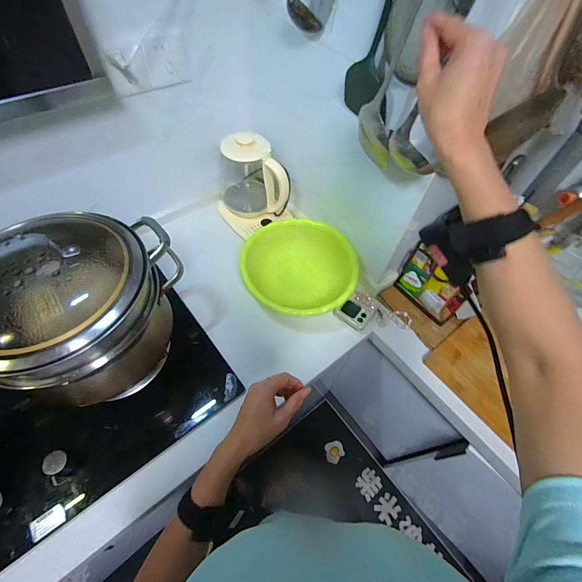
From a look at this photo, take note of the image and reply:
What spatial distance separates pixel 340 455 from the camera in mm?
1288

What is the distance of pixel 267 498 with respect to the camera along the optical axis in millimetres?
1223

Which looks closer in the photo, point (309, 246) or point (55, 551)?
point (55, 551)

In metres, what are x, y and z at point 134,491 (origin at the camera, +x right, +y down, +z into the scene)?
(-0.274, 0.350, 0.542)

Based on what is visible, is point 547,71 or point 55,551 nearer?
point 547,71

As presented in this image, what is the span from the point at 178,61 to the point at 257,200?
0.360 m

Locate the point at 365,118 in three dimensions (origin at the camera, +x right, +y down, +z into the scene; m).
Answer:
(0.118, -0.276, 0.498)

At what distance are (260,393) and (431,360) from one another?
1.479ft

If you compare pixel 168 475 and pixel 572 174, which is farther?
pixel 572 174

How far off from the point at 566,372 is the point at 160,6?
787 millimetres

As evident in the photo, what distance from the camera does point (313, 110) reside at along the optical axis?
78.3 cm

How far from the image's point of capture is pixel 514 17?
34.3 cm

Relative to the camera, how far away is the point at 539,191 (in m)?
0.708

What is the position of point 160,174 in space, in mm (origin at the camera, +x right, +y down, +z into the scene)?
(-331, -297, 791)

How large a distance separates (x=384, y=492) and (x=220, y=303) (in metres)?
1.048

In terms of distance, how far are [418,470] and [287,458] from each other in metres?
0.515

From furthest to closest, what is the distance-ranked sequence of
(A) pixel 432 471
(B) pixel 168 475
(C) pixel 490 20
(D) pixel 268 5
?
(A) pixel 432 471 → (D) pixel 268 5 → (B) pixel 168 475 → (C) pixel 490 20

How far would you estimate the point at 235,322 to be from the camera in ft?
2.473

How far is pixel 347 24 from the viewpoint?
1.697ft

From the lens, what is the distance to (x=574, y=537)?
185 millimetres

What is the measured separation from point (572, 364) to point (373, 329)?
0.498 meters

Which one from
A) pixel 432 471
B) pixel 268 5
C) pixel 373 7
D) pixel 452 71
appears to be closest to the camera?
pixel 452 71

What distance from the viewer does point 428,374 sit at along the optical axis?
683mm
